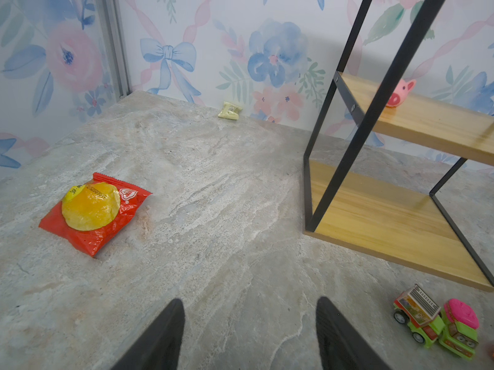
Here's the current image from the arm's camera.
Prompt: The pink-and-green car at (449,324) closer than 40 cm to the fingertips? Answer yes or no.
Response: yes

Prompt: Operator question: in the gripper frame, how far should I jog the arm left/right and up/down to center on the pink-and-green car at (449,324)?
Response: 22.9 cm to the right; 14.6 cm down

